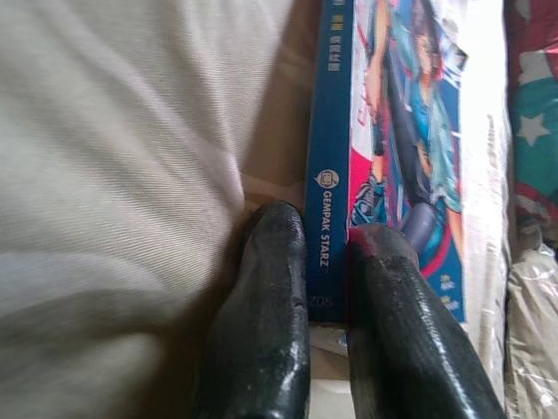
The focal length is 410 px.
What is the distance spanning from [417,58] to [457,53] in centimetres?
6.4

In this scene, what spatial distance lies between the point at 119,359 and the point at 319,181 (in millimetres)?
61

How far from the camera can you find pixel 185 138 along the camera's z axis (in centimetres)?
8.5

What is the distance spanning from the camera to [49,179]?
6.2 centimetres

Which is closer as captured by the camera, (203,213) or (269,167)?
(203,213)

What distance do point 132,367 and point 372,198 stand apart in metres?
0.079

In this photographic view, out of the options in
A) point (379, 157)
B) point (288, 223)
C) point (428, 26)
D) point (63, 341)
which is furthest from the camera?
point (428, 26)

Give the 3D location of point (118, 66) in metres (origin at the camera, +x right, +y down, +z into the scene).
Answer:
(-0.029, -0.026, 0.073)

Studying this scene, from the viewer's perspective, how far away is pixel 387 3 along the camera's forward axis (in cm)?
16.0

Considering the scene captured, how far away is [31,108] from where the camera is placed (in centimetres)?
6.2

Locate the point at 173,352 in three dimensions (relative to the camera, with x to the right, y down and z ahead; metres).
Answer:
(-0.020, 0.028, 0.077)

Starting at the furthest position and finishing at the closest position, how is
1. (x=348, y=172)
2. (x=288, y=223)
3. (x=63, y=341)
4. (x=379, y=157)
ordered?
(x=379, y=157) > (x=348, y=172) > (x=288, y=223) > (x=63, y=341)

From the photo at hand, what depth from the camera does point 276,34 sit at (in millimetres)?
128

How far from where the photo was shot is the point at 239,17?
0.349 feet

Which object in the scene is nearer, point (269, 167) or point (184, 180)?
point (184, 180)

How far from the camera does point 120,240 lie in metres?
0.070

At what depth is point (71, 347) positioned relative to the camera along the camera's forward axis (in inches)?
2.49

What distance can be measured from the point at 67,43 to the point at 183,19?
0.086 feet

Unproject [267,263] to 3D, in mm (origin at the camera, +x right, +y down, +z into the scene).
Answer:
(-2, 9, 69)

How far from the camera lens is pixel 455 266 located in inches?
6.29

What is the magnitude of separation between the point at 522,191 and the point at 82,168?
39.15 inches

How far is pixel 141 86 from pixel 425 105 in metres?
0.138

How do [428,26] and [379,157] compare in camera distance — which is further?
[428,26]
